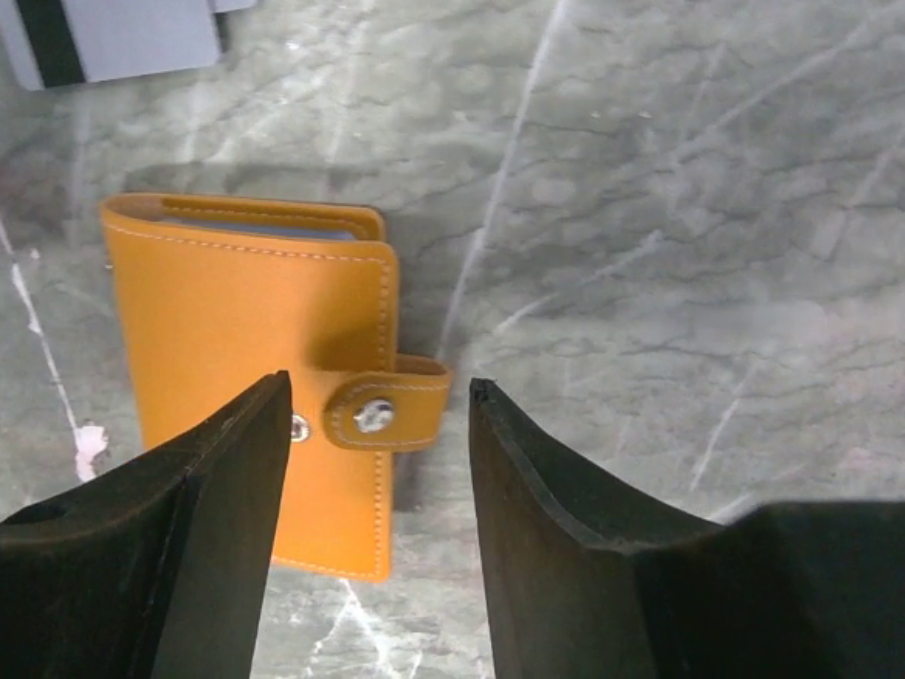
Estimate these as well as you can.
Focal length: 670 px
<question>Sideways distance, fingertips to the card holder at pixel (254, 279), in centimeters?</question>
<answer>left by 2.8 cm</answer>
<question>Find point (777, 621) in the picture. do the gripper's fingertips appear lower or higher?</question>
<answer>higher</answer>
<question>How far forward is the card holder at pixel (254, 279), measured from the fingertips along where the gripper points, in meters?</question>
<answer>about 0.022 m</answer>
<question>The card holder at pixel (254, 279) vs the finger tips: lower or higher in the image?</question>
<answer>higher</answer>
